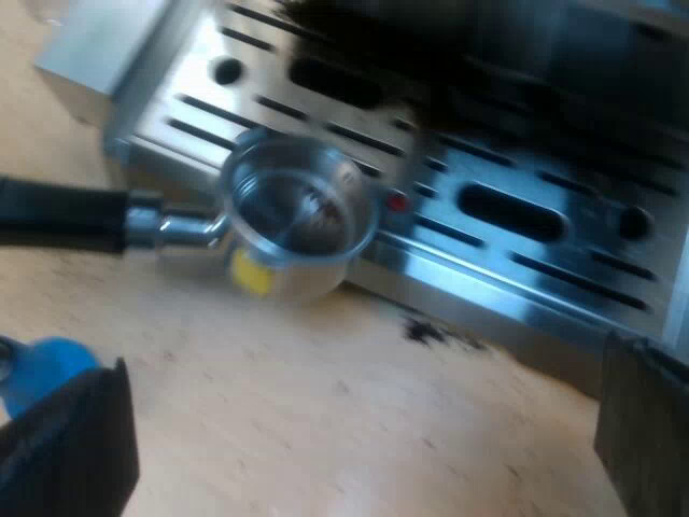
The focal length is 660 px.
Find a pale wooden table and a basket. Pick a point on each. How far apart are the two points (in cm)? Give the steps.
Pale wooden table: at (322, 420), depth ≈ 35.0 cm
Basket: at (301, 210), depth ≈ 31.0 cm
Difference in the image plane ≈ 10.9 cm
Depth difference = 35.0 − 31.0 = 4.0 cm
Total distance = √(difference in the image plane² + depth difference²) = √(10.9² + 4.0²) = 11.6 cm
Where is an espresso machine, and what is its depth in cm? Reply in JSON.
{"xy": [517, 217], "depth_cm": 33.0}
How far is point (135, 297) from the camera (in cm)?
37.8
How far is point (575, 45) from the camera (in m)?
0.324
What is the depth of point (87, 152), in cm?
41.3
